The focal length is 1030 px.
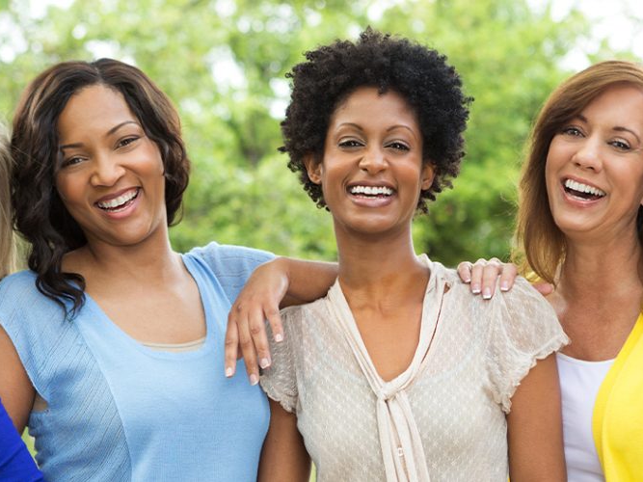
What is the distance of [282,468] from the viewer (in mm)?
2841

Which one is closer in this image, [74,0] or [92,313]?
[92,313]

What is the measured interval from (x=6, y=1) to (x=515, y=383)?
13.6ft

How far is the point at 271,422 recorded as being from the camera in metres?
2.89

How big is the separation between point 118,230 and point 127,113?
33cm

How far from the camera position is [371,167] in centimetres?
273

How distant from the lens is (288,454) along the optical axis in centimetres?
286

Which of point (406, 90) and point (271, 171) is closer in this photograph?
point (406, 90)

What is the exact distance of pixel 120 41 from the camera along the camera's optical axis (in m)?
13.4

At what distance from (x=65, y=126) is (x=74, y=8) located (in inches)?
458

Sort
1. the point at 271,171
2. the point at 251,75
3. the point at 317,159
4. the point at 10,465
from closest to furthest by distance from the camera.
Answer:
the point at 10,465, the point at 317,159, the point at 271,171, the point at 251,75

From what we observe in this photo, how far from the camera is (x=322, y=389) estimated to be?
9.16 ft

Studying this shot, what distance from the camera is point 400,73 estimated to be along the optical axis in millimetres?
2800

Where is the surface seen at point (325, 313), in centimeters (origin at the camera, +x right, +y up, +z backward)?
(1, -21, -292)

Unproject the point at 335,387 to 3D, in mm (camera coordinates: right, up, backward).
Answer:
(38, -394, -2780)

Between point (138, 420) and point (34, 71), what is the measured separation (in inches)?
437

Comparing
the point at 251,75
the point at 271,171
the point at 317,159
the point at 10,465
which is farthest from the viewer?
the point at 251,75

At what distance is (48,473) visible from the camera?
8.79ft

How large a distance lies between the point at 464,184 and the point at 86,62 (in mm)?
13766

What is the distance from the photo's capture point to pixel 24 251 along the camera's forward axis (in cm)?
313

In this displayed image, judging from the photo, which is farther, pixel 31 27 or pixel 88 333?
pixel 31 27

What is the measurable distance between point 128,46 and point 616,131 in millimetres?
10938

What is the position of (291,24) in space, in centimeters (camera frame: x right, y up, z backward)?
(-52, 376, -1785)
